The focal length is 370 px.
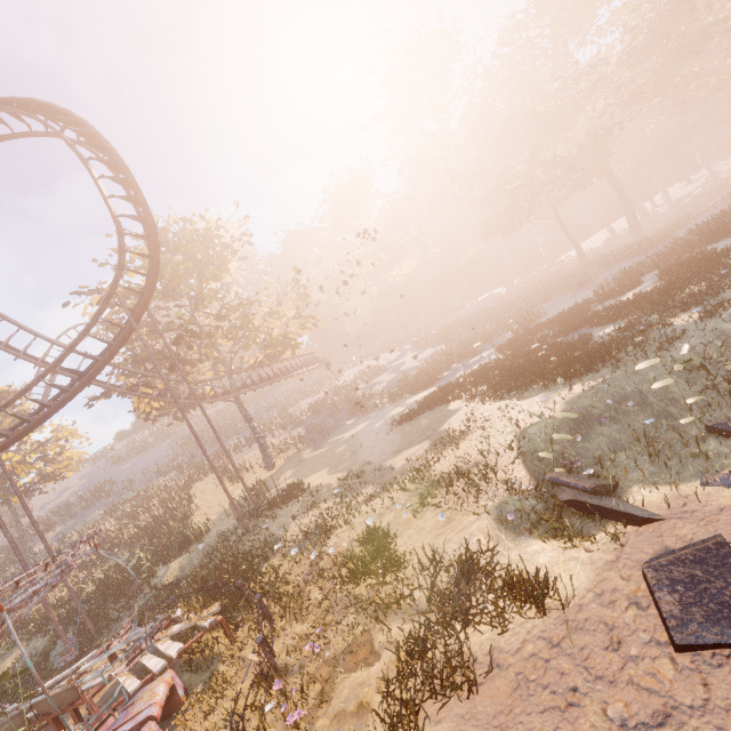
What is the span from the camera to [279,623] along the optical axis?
28.4 feet

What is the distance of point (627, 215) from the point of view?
49594mm

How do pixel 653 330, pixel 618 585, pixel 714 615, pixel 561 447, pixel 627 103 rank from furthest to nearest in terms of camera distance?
1. pixel 627 103
2. pixel 653 330
3. pixel 561 447
4. pixel 618 585
5. pixel 714 615

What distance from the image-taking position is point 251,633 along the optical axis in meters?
8.97

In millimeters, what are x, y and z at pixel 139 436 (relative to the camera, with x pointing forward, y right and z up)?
(70875, -43743, -13843)

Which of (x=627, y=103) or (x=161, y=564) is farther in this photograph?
(x=627, y=103)

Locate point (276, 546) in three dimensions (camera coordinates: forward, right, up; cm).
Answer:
(1193, -289, -591)

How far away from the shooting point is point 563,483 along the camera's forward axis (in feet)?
24.5

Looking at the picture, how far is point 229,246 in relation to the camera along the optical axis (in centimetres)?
2706

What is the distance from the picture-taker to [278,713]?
6.01 metres

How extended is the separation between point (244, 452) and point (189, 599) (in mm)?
25262

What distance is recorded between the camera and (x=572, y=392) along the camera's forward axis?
10.5m

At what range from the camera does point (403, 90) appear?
2079 inches

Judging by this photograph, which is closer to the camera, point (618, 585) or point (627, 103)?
point (618, 585)

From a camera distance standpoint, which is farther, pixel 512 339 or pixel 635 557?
pixel 512 339

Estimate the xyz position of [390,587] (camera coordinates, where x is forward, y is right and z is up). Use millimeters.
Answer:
(7641, 513, -4644)

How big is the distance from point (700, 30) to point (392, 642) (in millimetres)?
59553

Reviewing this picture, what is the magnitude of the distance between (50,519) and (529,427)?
54960mm

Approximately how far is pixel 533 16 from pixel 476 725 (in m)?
63.6

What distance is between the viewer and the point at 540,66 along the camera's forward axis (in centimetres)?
4559

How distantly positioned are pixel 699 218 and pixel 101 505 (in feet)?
243

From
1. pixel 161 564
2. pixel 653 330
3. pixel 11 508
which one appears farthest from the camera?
pixel 11 508

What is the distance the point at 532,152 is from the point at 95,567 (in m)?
57.6
